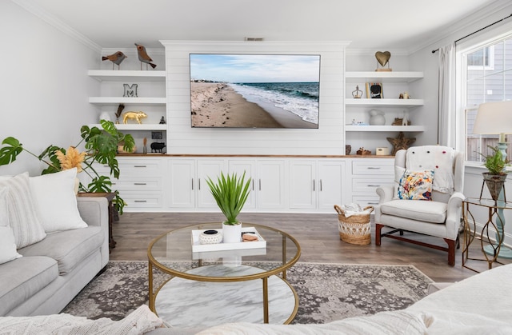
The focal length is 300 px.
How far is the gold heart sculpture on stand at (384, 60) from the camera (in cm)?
487.5
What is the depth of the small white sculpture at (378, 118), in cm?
506.2
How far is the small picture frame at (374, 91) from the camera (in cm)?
503.1
